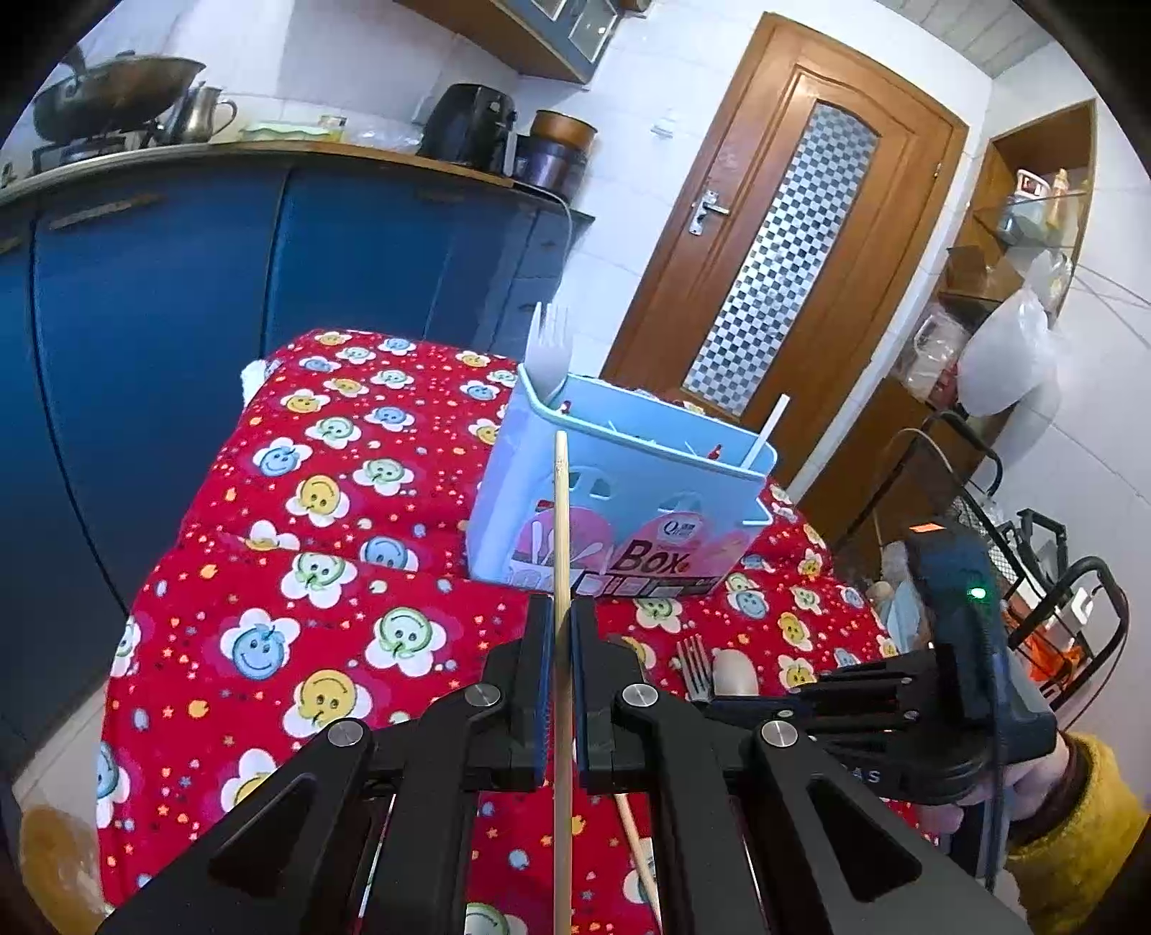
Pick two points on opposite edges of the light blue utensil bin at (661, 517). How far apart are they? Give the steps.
Real size ≈ 12.5 cm
Edge pixels: (605, 594), (645, 395)
Size in pixels = √((645 - 605)² + (594 - 395)²) = 203 px
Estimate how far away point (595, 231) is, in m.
1.441
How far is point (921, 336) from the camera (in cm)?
99.6
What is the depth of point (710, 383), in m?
1.569
